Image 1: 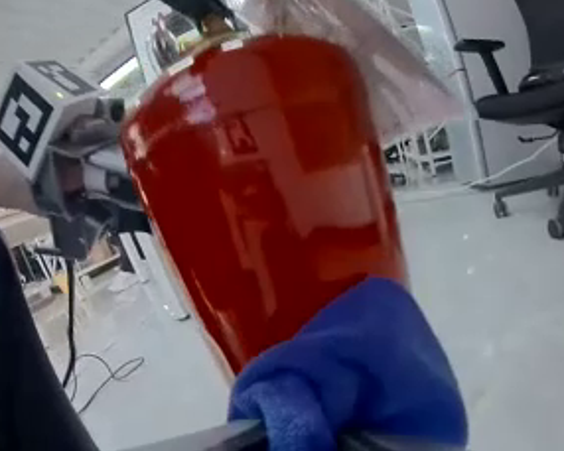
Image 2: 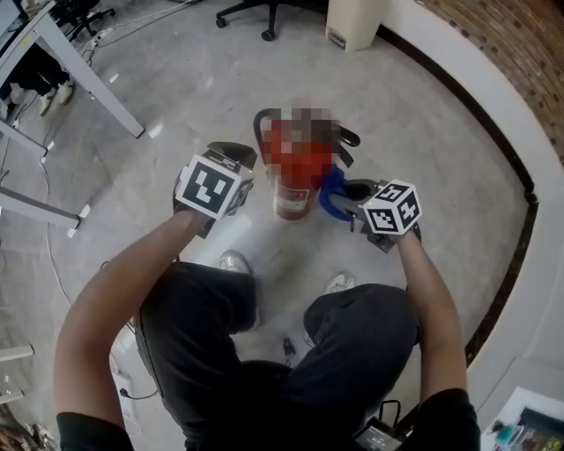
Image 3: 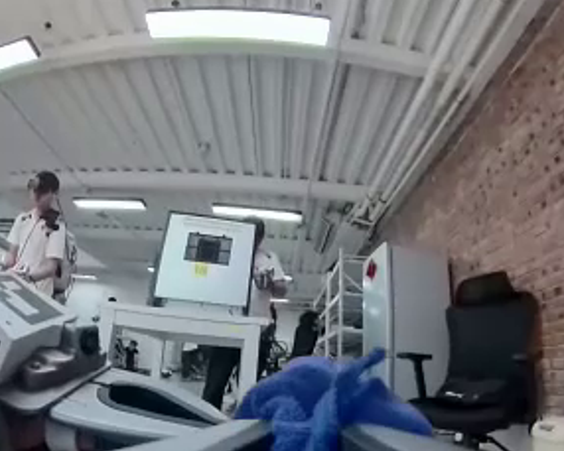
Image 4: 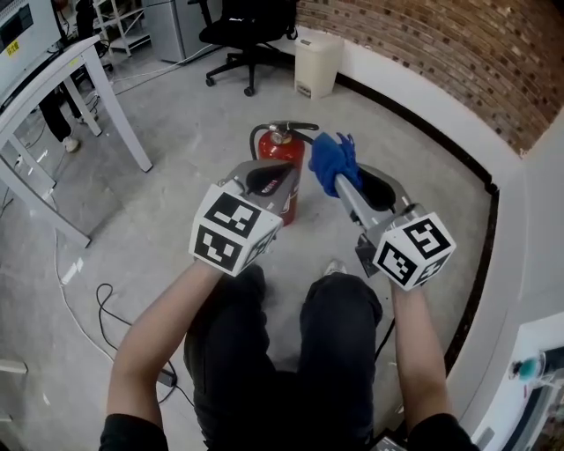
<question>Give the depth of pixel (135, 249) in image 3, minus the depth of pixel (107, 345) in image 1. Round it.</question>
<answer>376 centimetres</answer>
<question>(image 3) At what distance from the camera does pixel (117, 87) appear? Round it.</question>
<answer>268 centimetres</answer>
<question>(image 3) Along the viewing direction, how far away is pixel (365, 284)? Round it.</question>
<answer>239 centimetres</answer>
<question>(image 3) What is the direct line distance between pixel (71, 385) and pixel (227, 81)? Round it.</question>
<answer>289 centimetres</answer>
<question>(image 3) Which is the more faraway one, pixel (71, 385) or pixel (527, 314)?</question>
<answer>Pixel (527, 314)</answer>
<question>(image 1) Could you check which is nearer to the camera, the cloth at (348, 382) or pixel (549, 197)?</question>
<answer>The cloth at (348, 382)</answer>
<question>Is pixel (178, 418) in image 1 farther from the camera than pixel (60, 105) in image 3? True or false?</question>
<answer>False</answer>
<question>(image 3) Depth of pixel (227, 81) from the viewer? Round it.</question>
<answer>264 centimetres</answer>
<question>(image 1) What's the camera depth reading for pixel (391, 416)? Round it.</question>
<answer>9 centimetres</answer>
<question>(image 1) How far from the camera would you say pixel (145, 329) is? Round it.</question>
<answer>111 centimetres</answer>
